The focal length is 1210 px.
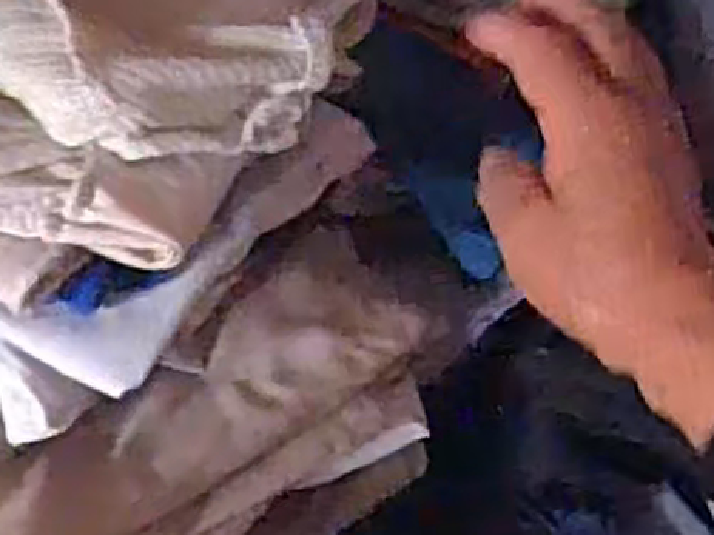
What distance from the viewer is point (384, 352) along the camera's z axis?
44.8cm

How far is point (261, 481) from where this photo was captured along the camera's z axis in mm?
408

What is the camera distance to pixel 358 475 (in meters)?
0.444

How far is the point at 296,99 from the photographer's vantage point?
367 mm

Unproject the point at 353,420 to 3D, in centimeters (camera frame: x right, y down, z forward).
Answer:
(-0.1, 5.5, 43.6)

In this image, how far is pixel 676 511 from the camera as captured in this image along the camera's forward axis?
523 millimetres

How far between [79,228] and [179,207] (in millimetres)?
28

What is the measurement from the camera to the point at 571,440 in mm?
539

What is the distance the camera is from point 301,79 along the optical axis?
0.366m

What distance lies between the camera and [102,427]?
39.9cm

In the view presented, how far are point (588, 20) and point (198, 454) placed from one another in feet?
0.652

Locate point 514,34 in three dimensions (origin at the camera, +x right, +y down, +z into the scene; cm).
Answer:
(5.4, -8.0, 42.0)

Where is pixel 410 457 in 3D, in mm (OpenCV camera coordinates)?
(21, 73, 468)

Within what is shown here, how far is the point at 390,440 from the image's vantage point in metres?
0.452
